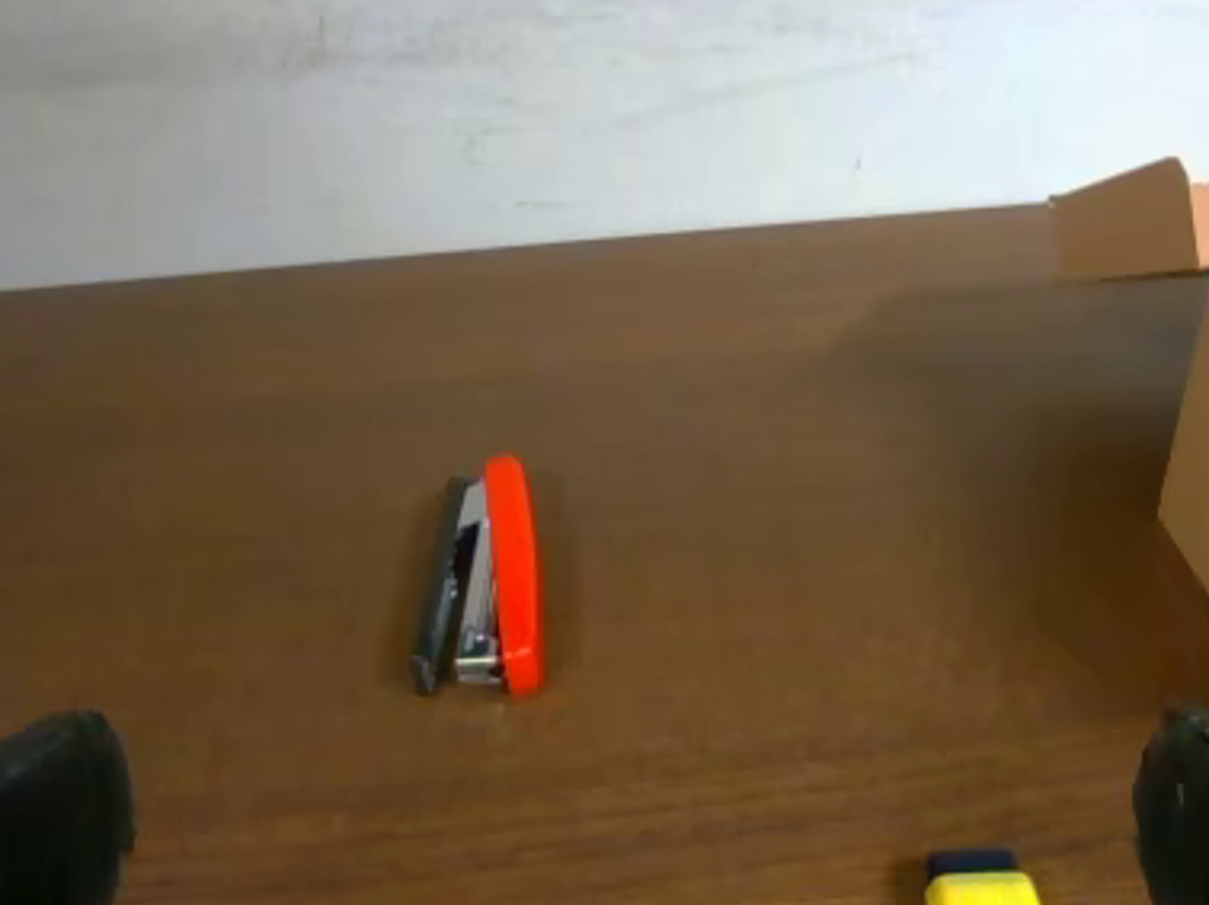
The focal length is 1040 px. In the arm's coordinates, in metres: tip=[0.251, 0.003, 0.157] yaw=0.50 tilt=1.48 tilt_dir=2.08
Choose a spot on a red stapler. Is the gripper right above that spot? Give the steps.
Red stapler: pixel (481, 615)
Going straight down, the gripper lands: below the picture
Error right in the picture ≈ -0.062 m
Error up in the picture ≈ 0.184 m
Picture right, in the arm's axes = (cos(yaw), sin(yaw)) = (cos(0.50), sin(0.50)) = (0.878, 0.479)
Picture up, in the arm's axes = (-sin(yaw), cos(yaw)) = (-0.479, 0.878)
Move = error right · picture right + error up · picture up = -0.062 · (0.878, 0.479) + 0.184 · (-0.479, 0.878) = (-0.143, 0.132) m
New position = tip + move = (0.251, 0.003) + (-0.143, 0.132) = (0.108, 0.135) m
Distance to move = √((-0.143)² + 0.132²) = 0.195 m
Lined up (within 0.02 m)? 0.195 ≥ 0.02, so no
